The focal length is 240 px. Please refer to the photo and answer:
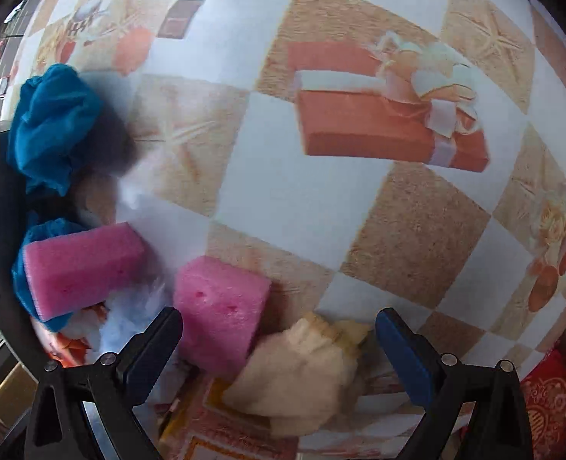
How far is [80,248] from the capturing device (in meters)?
0.08

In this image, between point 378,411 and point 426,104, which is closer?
point 426,104

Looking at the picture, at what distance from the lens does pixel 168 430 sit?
87 millimetres

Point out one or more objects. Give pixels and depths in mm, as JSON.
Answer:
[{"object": "cream cloth", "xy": [298, 385], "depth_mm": 89}, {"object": "pink sponge", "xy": [221, 305], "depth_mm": 101}]

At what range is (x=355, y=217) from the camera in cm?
10.1

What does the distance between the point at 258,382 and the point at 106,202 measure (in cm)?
13.7

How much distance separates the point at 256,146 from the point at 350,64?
0.178 feet

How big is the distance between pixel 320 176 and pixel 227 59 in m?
0.07

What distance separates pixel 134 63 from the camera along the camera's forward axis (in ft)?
0.28

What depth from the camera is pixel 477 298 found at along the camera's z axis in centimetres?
10.4

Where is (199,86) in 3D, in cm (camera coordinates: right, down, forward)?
(-3.7, -6.6, 8.7)

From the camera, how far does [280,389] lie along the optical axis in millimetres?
92

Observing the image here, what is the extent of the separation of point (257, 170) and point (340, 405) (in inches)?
4.40

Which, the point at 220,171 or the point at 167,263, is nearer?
the point at 220,171

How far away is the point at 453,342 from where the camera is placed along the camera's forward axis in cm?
11.8

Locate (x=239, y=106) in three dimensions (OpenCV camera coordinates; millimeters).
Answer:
(-18, -53, 90)

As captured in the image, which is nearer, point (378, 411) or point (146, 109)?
point (146, 109)

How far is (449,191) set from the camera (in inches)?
3.48
